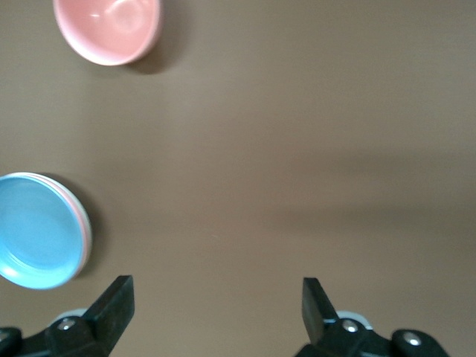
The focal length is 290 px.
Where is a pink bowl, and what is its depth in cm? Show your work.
Position in the image: (108, 28)
Endpoints: (62, 33), (159, 33)
Apparent size = 159 - 62 = 97 px
Actual size ~ 12.9 cm
Distance = focal length * actual size / apparent size = 290 * 12.9 / 97 = 38.6 cm
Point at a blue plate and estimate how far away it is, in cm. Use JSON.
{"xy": [35, 229], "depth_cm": 49.5}
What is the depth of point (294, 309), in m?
0.48
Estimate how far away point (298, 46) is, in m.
0.38
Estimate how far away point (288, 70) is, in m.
0.39
